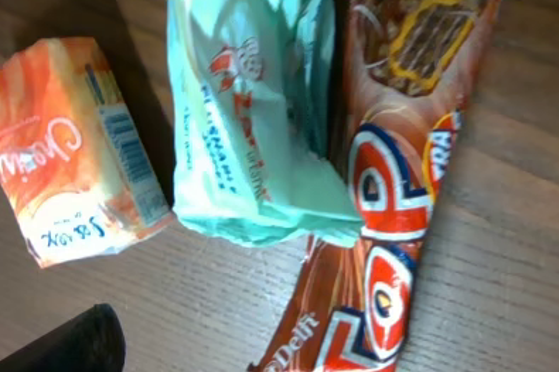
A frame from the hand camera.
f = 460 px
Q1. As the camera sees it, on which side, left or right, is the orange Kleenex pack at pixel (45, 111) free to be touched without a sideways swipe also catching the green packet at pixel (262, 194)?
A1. Left

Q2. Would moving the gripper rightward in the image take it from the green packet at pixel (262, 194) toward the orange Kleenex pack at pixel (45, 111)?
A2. No

